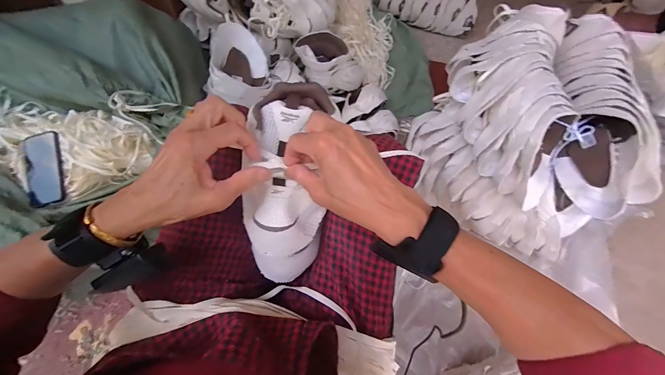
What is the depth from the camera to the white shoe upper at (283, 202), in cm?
35.3
